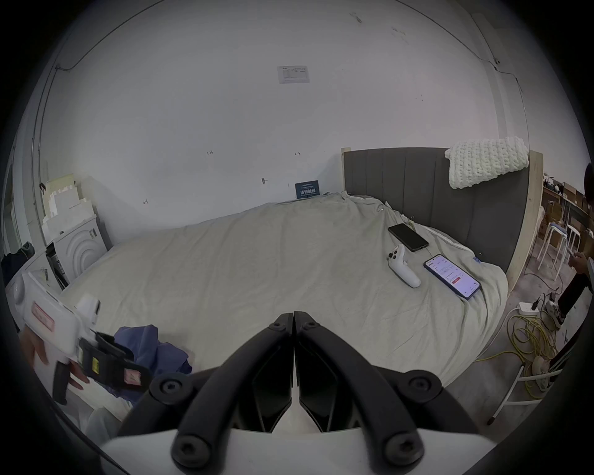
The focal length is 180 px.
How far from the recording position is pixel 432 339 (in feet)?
0.72

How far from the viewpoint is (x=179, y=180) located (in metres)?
1.05

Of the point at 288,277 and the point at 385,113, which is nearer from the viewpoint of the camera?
the point at 288,277

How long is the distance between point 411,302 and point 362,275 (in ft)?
0.46

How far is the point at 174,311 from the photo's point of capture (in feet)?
1.18

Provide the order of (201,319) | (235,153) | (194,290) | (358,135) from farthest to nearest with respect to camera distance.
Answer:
1. (358,135)
2. (235,153)
3. (194,290)
4. (201,319)

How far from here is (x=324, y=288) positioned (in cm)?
39.8

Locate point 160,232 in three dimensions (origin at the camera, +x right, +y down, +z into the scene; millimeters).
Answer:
(-1022, -41, 1055)

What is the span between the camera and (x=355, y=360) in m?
0.06

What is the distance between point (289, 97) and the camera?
985 millimetres

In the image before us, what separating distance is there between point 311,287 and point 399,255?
0.23 m

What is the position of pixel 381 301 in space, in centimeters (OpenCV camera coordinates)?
(17.9, 13.5, 33.0)

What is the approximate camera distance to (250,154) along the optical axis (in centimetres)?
110.4

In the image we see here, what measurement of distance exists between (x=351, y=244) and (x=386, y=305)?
0.25 meters

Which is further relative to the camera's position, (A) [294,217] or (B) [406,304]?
(A) [294,217]

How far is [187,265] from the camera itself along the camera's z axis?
56.5cm

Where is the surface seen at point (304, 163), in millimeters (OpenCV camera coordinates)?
(55, -537, 1201)

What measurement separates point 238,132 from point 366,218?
3.268ft

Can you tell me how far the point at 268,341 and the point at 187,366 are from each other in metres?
0.30

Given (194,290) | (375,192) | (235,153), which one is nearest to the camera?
(194,290)

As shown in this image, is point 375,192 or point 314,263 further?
point 375,192

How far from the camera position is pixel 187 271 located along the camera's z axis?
52.3 cm

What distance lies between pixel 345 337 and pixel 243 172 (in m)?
1.17
